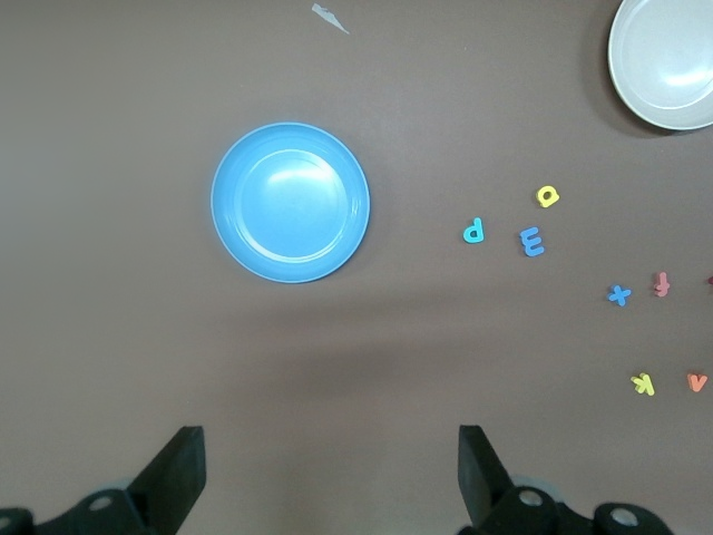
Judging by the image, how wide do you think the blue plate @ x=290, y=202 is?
approx. 20.2 cm
